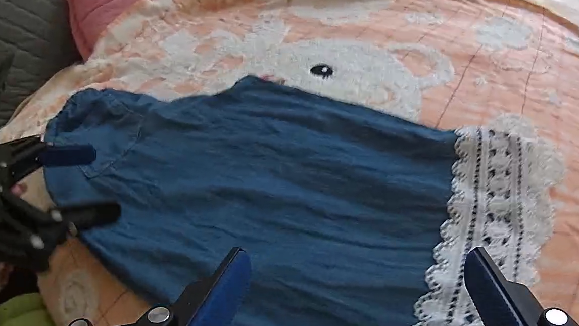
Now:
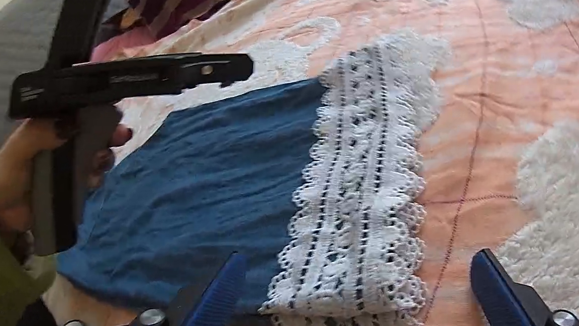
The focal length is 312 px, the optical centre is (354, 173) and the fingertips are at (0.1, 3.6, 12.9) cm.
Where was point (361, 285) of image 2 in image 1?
out of view
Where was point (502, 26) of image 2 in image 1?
out of view
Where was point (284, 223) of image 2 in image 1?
[408, 299]
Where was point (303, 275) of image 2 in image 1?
out of view
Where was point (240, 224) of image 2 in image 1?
[355, 284]
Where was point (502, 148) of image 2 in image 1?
out of view
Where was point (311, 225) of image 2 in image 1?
[441, 311]
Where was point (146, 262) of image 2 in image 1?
[205, 269]
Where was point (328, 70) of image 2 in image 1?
[464, 138]
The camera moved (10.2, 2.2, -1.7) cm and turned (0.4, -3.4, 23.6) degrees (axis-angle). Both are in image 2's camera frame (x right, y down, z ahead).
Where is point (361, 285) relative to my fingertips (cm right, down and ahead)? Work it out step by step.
Same point in image 1: out of view, so can't triangulate
Depth by eye ≈ 11.6 cm
Right of the camera = (x - centre x) × depth / focal length = (361 - 354) × 11.6 / 312 = 0.3 cm
Down from the camera = (y - centre y) × depth / focal length = (285 - 173) × 11.6 / 312 = 4.2 cm
From the fingertips = (right, down, depth) - fingertips = (0.3, 4.2, 11.6) - (0.1, 3.6, 12.9) = (0.2, 0.6, -1.3) cm
Between the fingers? yes
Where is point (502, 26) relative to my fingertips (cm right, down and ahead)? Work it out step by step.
Same point in image 1: out of view, so can't triangulate
Depth by eye ≈ 23.3 cm
Right of the camera ≈ 13.3 cm
Down from the camera ≈ -13.2 cm
From the fingertips = (right, down, depth) - fingertips = (13.3, -13.2, 23.3) - (0.1, 3.6, 12.9) = (13.2, -16.8, 10.4) cm
Between the fingers? no
